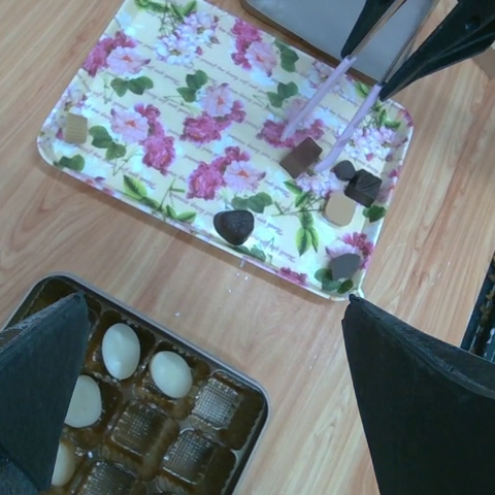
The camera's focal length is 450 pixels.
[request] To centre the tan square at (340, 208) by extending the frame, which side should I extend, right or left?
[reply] right
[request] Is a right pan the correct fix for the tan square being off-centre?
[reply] yes
